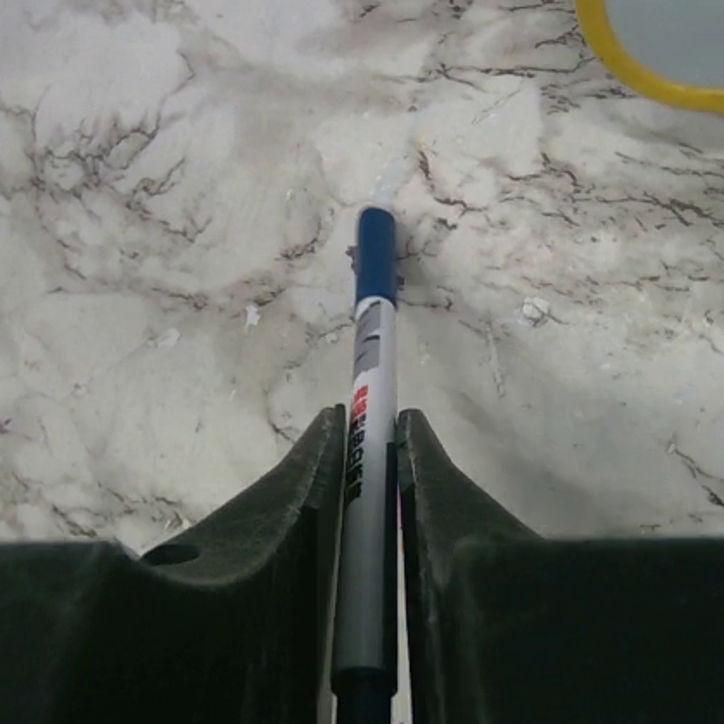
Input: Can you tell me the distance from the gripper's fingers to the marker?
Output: 0.059 m
